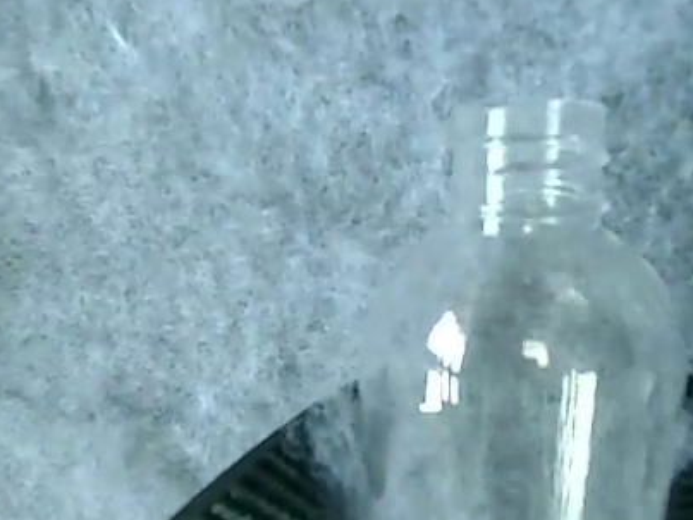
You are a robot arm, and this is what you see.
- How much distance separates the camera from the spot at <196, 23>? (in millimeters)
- 125 millimeters.
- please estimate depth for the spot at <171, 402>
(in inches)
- 5.8 inches.
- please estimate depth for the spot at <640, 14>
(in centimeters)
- 10.3 centimeters.
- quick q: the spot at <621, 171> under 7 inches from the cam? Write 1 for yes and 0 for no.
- 1
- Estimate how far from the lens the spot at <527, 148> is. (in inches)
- 4.3 inches.
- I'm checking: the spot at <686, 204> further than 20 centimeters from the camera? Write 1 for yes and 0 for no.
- 0
